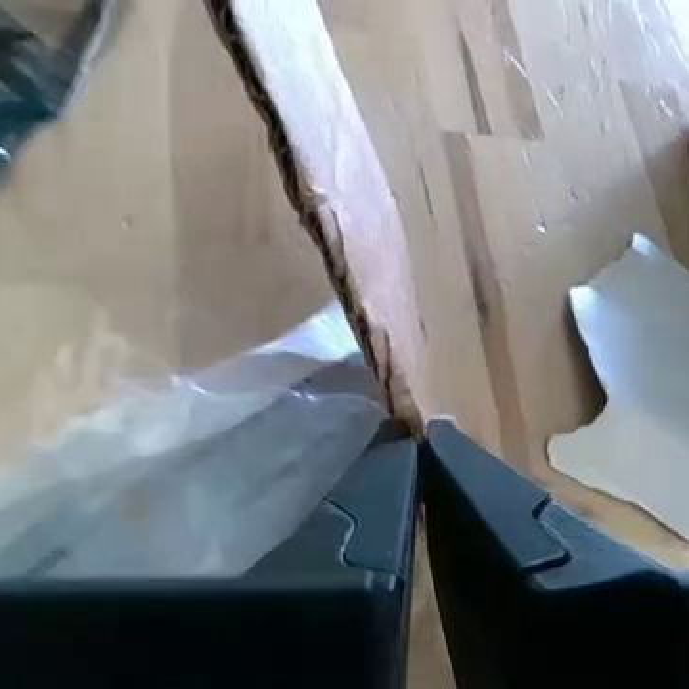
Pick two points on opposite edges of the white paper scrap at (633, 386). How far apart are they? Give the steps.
Real size: about 8.8 cm
Edge pixels: (602, 271), (674, 533)
Size in the image = sqrt((674 - 602)^2 + (533 - 271)^2) = 272 px
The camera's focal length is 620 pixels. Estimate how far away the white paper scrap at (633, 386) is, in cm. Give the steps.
Distance from the camera = focal length * real size / size in the image = 620 * 8.8 / 272 = 20.1 cm
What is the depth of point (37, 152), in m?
0.170
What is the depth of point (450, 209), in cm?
20.6
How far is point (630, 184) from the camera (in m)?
0.236
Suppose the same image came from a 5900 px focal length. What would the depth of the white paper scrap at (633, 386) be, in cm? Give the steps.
Distance from the camera = focal length * real size / size in the image = 5900 * 8.8 / 272 = 190.9 cm
